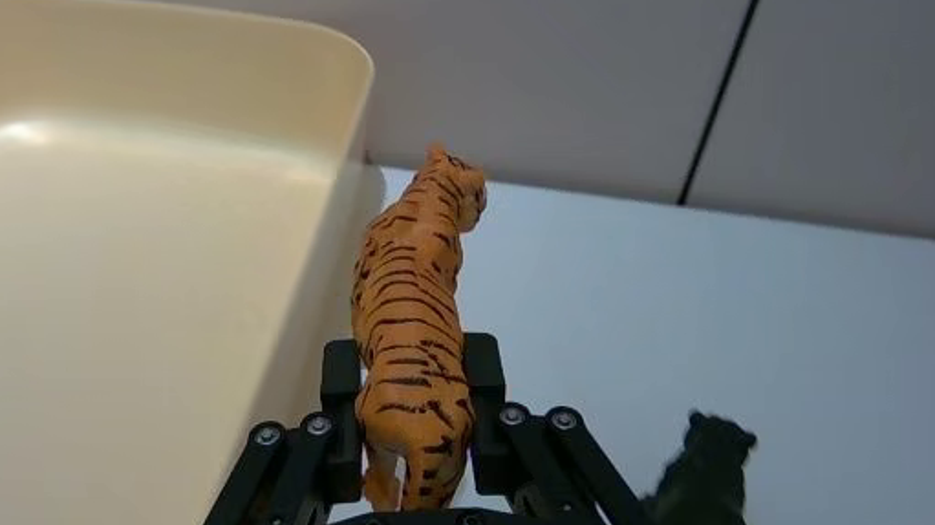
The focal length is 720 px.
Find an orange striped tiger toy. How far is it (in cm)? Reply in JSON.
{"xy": [414, 408], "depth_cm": 14.8}
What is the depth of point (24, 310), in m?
0.323
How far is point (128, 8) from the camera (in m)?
0.382
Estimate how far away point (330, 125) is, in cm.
39.1
